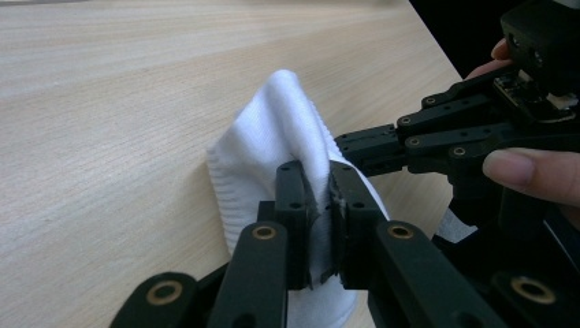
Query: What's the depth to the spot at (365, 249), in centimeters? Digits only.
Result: 7.5
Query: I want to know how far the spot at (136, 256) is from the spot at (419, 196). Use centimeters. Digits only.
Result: 21.5
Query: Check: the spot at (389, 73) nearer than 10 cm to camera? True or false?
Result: false
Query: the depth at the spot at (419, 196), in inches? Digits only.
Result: 9.8
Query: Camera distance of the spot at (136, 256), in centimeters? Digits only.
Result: 11.6
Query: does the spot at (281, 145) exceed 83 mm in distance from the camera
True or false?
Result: true
